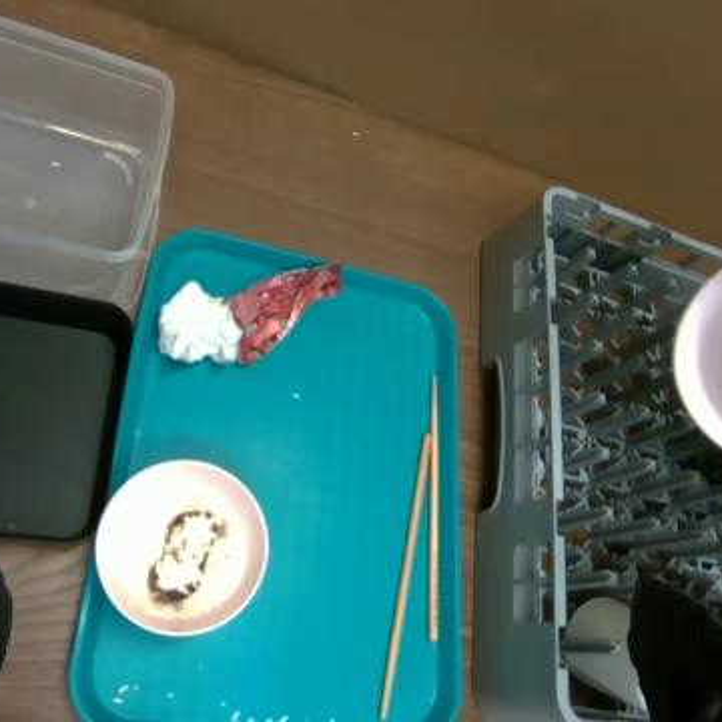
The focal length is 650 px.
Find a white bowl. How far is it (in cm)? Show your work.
Location: (175, 488)
Edge pixels: (120, 610), (244, 486)
Size in pixels = √((244 - 120)² + (610 - 486)²) = 175 px
Real size ≈ 12.1 cm
Distance from the camera = focal length × real size / size in pixels = 650 × 12.1 / 175 = 44.9 cm
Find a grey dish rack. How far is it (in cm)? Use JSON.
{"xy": [594, 273], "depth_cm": 72.1}
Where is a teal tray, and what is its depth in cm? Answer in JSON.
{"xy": [309, 420], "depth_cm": 57.6}
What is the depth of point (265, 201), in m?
0.65
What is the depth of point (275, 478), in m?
0.55
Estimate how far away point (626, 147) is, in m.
0.76
